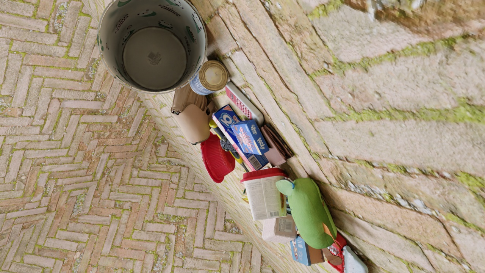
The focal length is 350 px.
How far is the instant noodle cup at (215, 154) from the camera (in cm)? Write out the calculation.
Opposite edges: (202, 141), (227, 174)
Physical span ≈ 14.4 cm
Apparent span = sqrt((227 - 202)^2 + (174 - 141)^2) = 41 px
Distance = focal length * physical span / apparent span = 350 * 14.4 / 41 = 122.9 cm
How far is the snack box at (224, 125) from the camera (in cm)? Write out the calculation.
Opposite edges: (218, 109), (262, 167)
Physical span ≈ 21.2 cm
Apparent span = sqrt((262 - 218)^2 + (167 - 109)^2) = 73 px
Distance = focal length * physical span / apparent span = 350 * 21.2 / 73 = 101.6 cm
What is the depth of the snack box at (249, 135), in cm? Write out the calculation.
Opposite edges: (242, 121), (260, 155)
Physical span ≈ 9.8 cm
Apparent span = sqrt((260 - 242)^2 + (155 - 121)^2) = 38 px
Distance = focal length * physical span / apparent span = 350 * 9.8 / 38 = 90.3 cm
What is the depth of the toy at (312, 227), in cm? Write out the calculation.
Opposite edges: (294, 180), (335, 265)
Physical span ≈ 22.9 cm
Apparent span = sqrt((335 - 294)^2 + (265 - 180)^2) = 94 px
Distance = focal length * physical span / apparent span = 350 * 22.9 / 94 = 85.3 cm
